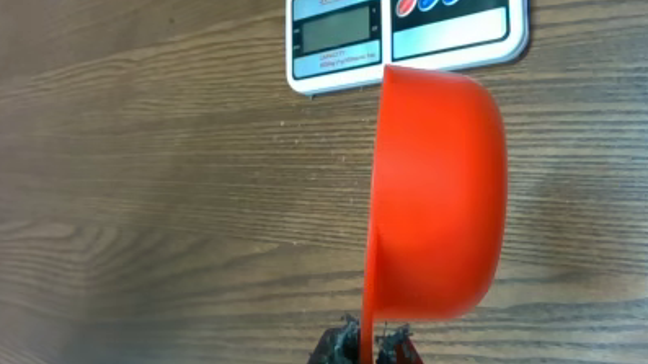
Which has more distance from the camera: the point at [28, 234] or the point at [456, 304]? Answer in a sentence.
Of the two, the point at [456, 304] and the point at [28, 234], the farther is the point at [28, 234].
Find the real distance, not the image one, between the point at [425, 177] and the point at [456, 304]. Answer in a sentence.
The Euclidean distance from the point at [425, 177] to the point at [456, 304] measures 2.8 cm.
What's nearer the camera in this picture, the point at [258, 128] or the point at [425, 177]? Answer in a sentence.
Comparing how far the point at [258, 128] and the point at [425, 177] are from the camera, the nearer is the point at [425, 177].
I'd like the distance from the camera to the point at [647, 105]. Answer in a sentence.
Measured from the camera, the point at [647, 105] is 21.5 cm away.
Give me the depth of the point at [178, 77]. Answer in a sentence.
The distance between the lens and the point at [178, 77] is 44.1 cm.
